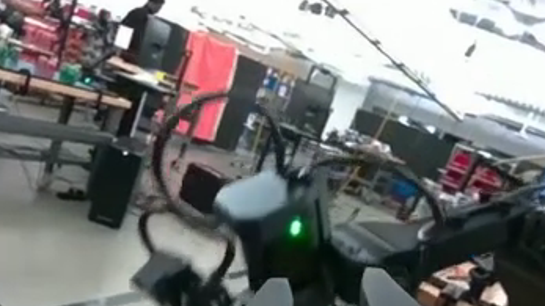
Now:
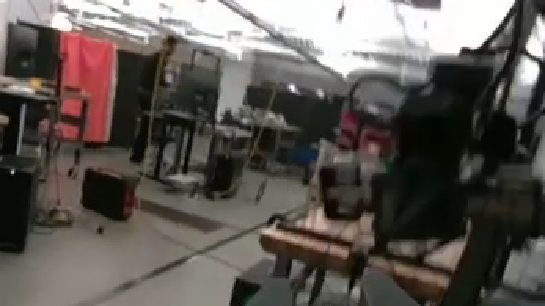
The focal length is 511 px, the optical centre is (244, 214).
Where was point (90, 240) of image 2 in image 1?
[180, 231]
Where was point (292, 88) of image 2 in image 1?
[404, 120]
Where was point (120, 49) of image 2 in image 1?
[241, 55]
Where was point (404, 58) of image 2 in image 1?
[531, 108]
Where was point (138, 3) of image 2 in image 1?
[267, 14]
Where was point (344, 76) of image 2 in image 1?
[461, 116]
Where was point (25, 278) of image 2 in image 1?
[117, 253]
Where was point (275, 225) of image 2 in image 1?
hidden
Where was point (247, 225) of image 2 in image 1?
hidden
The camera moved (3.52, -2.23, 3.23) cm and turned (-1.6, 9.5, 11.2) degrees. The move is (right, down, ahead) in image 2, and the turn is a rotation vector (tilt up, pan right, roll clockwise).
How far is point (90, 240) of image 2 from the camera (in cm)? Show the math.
In image 1: (180, 231)
Lens distortion: small
Corrected for the turn = (180, 231) rotated by (1.6, -9.5, -11.2) degrees = (95, 238)
Disparity in x = 95 − 90 = 5 px, too small to triangulate
Depth ≈ 402.0 cm
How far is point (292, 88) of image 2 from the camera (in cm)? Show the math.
In image 1: (404, 120)
Lens distortion: small
Corrected for the turn = (404, 120) rotated by (1.6, -9.5, -11.2) degrees = (294, 88)
Disparity in x = 294 − 292 = 2 px, too small to triangulate
Depth ≈ 574.5 cm
